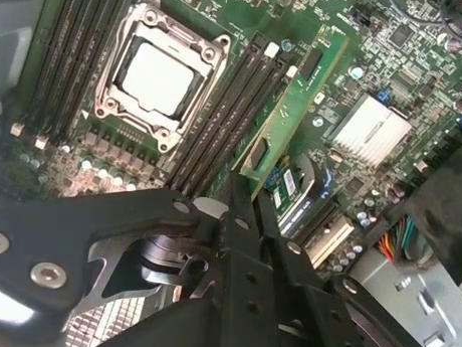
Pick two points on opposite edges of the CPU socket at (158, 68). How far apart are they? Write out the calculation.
Real size ≈ 8.3 cm
Endpoints: (125, 121), (185, 27)
Size in pixels = √((185 − 125)² + (121 − 27)²) = 112 px
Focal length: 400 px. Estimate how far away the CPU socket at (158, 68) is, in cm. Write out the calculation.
Depth = focal length × real size ÷ size in pixels = 400 × 8.3 ÷ 112 = 29.6 cm
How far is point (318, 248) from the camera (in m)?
0.361
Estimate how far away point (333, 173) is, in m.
0.333
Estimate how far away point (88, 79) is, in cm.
30.0
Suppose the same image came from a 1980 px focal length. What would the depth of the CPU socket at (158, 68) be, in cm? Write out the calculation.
Depth = focal length × real size ÷ size in pixels = 1980 × 8.3 ÷ 112 = 146.7 cm
